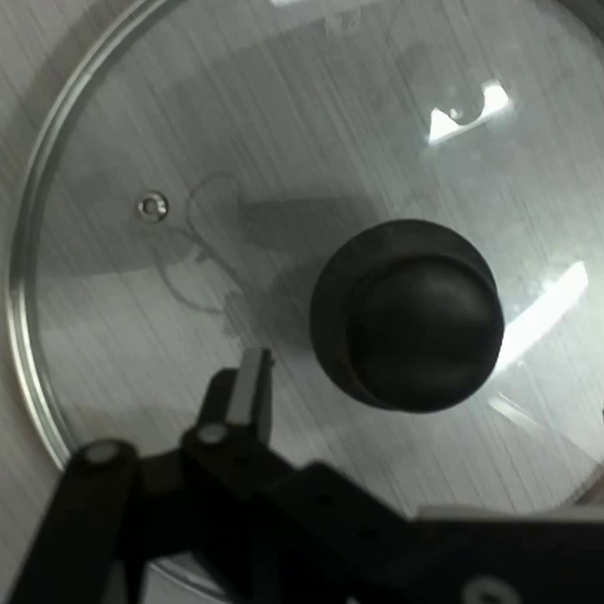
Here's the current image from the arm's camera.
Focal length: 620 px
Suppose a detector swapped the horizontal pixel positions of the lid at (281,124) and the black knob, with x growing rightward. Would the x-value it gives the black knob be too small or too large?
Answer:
too small
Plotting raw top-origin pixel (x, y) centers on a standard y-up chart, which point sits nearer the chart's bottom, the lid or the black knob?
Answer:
the lid
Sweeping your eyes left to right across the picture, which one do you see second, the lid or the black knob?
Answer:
the black knob
